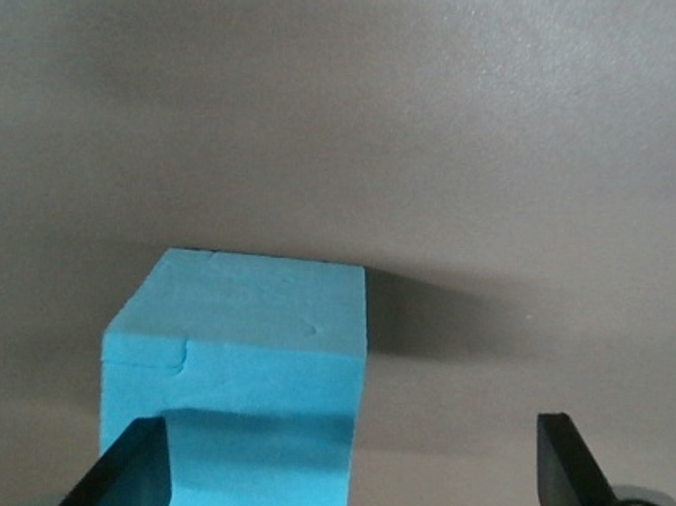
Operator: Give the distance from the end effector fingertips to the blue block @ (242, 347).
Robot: About 3.9 cm straight-line.
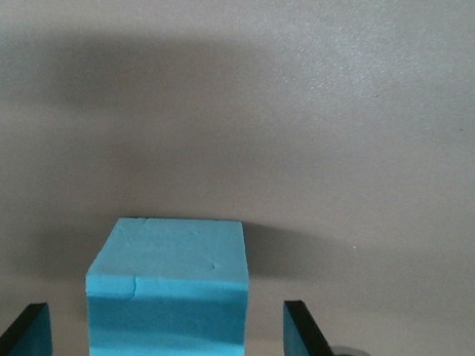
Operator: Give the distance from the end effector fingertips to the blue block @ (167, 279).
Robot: About 2.5 cm straight-line.
